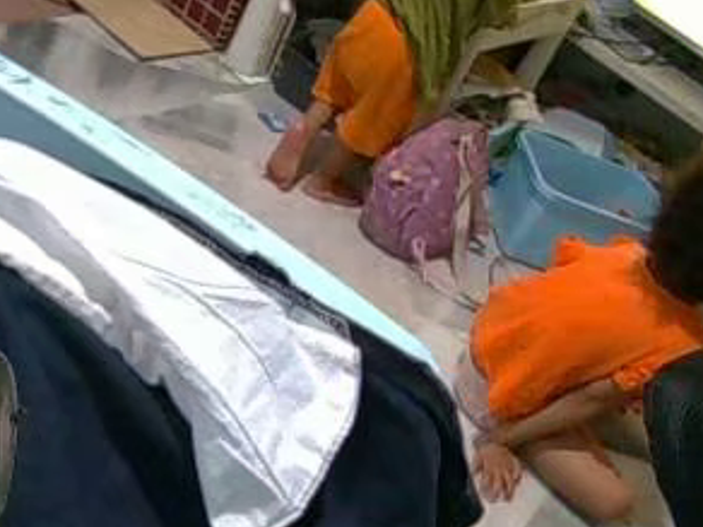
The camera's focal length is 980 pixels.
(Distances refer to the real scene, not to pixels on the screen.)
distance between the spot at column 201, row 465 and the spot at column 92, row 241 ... 9.5 cm
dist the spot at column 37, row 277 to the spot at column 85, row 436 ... 6.6 cm
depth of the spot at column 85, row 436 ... 32.0 cm
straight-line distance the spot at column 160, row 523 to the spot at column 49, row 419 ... 5.6 cm
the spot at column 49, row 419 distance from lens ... 31.0 cm
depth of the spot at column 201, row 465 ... 35.0 cm
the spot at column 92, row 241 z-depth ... 36.7 cm
